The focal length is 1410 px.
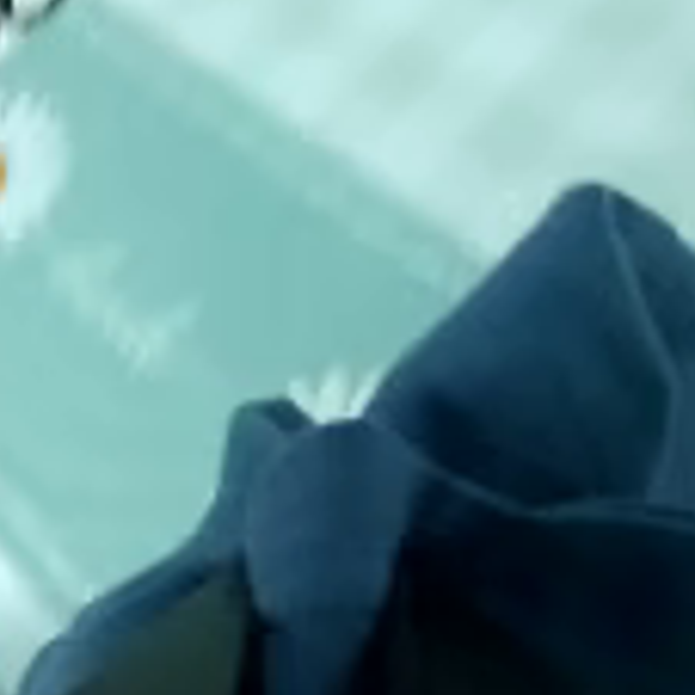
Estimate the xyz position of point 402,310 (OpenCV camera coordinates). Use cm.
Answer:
(2.6, -1.7, 65.3)

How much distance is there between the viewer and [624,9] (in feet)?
2.204

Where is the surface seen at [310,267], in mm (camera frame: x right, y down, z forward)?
(-18, -39, 686)

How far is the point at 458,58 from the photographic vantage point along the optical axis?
702mm

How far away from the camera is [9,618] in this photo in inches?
26.43

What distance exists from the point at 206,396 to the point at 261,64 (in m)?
0.196

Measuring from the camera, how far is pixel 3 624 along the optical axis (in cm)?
67.2

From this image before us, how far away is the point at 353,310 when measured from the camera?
66.4 centimetres

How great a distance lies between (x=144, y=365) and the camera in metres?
0.701

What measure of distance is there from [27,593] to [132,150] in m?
0.249

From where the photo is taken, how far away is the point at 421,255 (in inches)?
26.08

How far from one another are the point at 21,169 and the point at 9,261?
2.42 inches

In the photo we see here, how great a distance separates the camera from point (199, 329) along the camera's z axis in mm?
697

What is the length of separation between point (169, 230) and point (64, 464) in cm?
13.4

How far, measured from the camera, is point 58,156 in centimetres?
79.1

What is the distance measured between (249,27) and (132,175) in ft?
0.343

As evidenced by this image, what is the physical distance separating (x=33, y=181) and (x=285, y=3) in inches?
6.83

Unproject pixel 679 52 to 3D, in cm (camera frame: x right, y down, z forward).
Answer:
(15.2, -13.6, 64.8)
